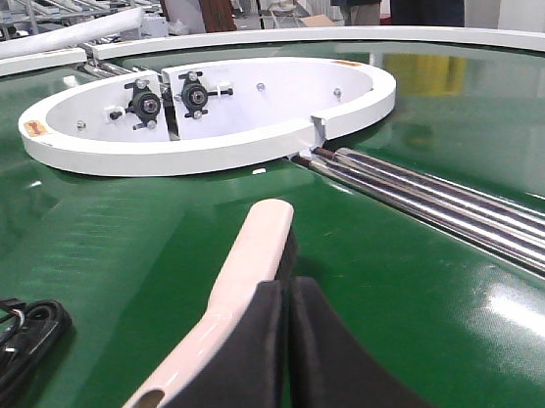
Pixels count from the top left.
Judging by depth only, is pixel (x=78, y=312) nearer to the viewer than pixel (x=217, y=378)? Nope
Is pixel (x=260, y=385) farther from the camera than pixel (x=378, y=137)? Nope
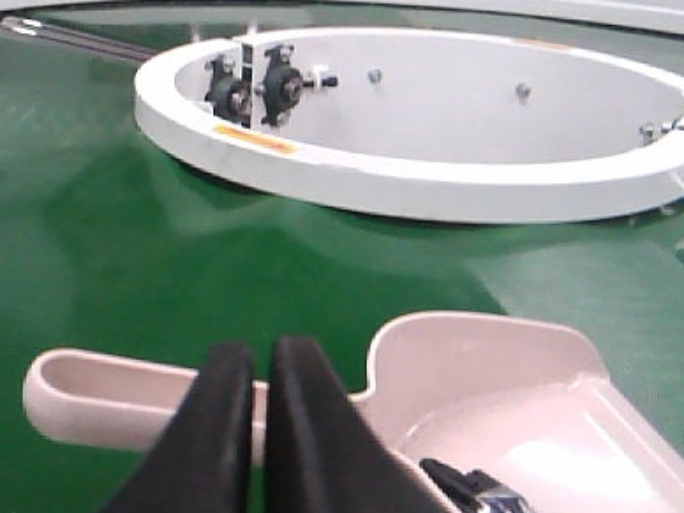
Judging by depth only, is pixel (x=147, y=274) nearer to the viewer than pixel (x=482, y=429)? Nope
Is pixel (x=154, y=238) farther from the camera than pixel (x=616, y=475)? Yep
